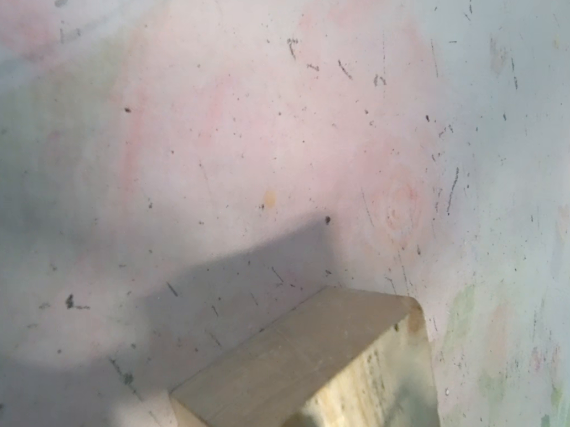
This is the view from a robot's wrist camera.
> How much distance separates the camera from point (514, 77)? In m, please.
0.303
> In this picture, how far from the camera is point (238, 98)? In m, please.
0.124
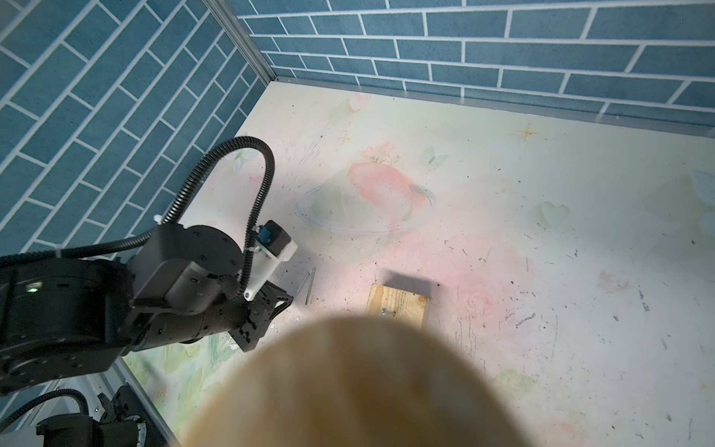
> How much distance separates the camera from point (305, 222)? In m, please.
0.496
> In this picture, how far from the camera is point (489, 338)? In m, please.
0.327
